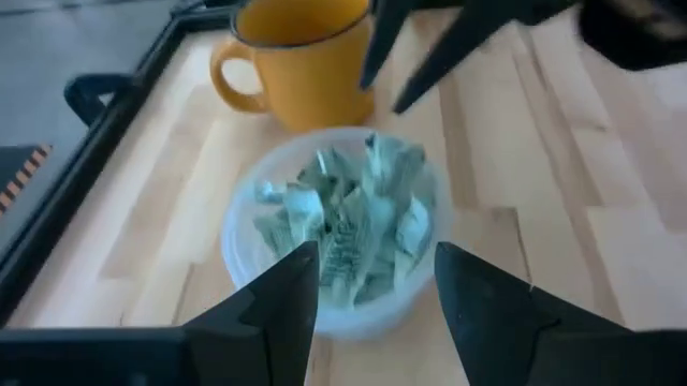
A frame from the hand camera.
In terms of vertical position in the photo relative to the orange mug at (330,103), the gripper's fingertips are further down.
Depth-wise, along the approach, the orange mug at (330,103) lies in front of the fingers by 189 mm.
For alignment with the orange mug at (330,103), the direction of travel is left.
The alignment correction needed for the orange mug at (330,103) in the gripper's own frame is 24 mm left and 30 mm up.
